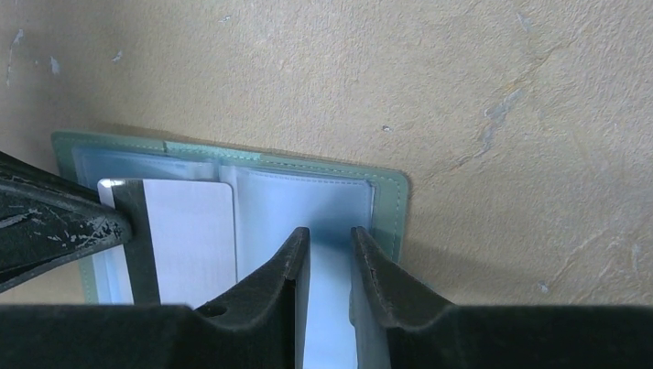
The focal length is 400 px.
Guess how far the spot at pixel [540, 27] is from the lens. About 11.6 centimetres from the camera.
Guess how far the spot at pixel [625, 1] is from the lens. About 10.7 centimetres from the camera.
Guess how far the spot at pixel [637, 186] is from the lens. About 11.9 centimetres from the camera.
Guess how far the spot at pixel [216, 220] is from the lens. About 16.5 centimetres from the camera.
Guess how far the spot at pixel [194, 233] is from the lens. About 16.9 centimetres from the camera.
Guess how far the spot at pixel [141, 272] is from the lens. About 18.0 centimetres from the camera.
Judge whether the spot at pixel [101, 233] lies more than 21 centimetres away from the camera. (Y/N) N
In three-dimensional space, how far apart are the spot at pixel [216, 220] and the spot at pixel [141, 272]? My estimate is 4.8 centimetres.
